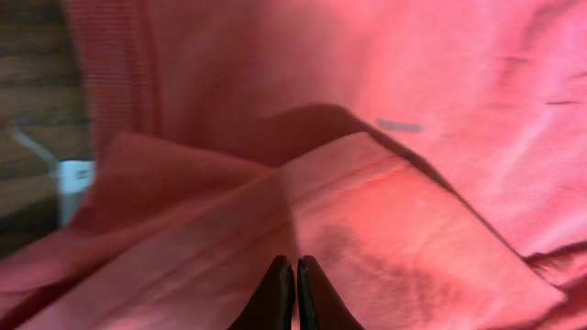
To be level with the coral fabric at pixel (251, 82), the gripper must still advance 4 cm.
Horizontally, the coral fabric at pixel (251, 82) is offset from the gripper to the left.
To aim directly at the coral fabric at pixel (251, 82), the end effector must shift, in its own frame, up.
